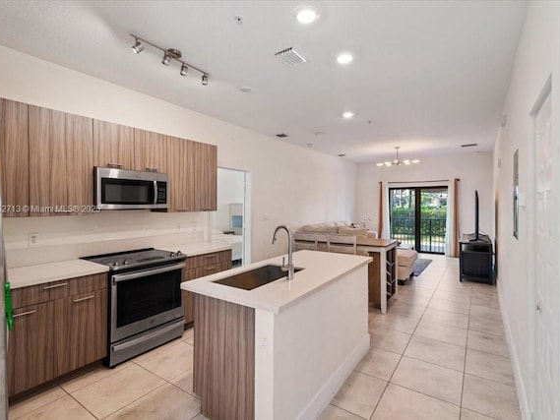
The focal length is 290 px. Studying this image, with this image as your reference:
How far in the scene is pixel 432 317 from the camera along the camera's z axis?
12.3ft

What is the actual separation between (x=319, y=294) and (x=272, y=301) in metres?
0.55

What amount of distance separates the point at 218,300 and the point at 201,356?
472 millimetres

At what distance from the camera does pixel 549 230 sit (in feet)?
4.52

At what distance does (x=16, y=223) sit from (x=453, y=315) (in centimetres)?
498

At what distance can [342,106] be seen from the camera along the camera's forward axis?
3.85 m

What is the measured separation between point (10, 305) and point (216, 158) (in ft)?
9.97

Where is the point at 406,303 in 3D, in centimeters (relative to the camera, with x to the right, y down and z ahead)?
(193, 142, 428)

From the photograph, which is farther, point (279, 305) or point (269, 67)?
point (269, 67)

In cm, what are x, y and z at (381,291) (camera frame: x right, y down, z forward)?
(143, 115, 397)

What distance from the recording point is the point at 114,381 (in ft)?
8.25

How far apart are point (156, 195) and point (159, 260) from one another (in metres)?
0.73

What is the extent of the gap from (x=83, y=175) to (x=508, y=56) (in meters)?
4.01

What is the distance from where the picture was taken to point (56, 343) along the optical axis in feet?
7.78

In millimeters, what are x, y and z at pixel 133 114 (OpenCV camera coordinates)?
(-1710, -1116, 3417)

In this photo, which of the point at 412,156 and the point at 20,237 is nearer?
the point at 20,237

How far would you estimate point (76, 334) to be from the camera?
97.6 inches

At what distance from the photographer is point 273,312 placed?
1626 millimetres

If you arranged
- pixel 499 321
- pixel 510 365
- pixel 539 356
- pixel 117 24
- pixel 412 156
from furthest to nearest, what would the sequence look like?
1. pixel 412 156
2. pixel 499 321
3. pixel 510 365
4. pixel 117 24
5. pixel 539 356

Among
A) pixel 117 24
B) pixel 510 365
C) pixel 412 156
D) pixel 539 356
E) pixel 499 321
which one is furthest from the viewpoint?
pixel 412 156

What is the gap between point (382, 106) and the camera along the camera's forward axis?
3814 millimetres

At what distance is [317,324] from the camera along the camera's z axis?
6.81 ft

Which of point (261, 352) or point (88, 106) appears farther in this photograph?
point (88, 106)
